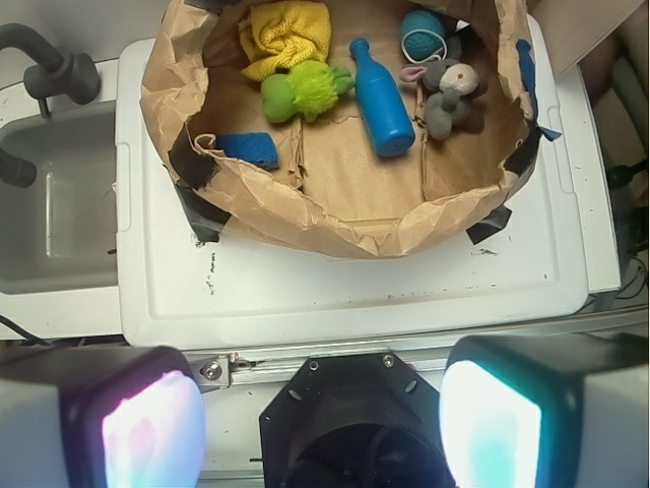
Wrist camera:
Between the grey mouse seen at (451, 96) and the grey sink seen at (51, 204), the more distant from the lens is the grey sink.
Between point (58, 265) and the cloth seen at (287, 36), the more distant from the lens is point (58, 265).
The picture puts the green plush seen at (304, 92) at a depth of 259 mm.
Along the camera's viewing axis, the blue bottle seen at (381, 96) is 262 mm out.
The vector from the green plush seen at (304, 92) to the blue sponge seen at (250, 150) has a length of 63 mm.
The 3D distance between the grey sink seen at (51, 204) and the blue bottle seen at (381, 96) comes to 394 mm.
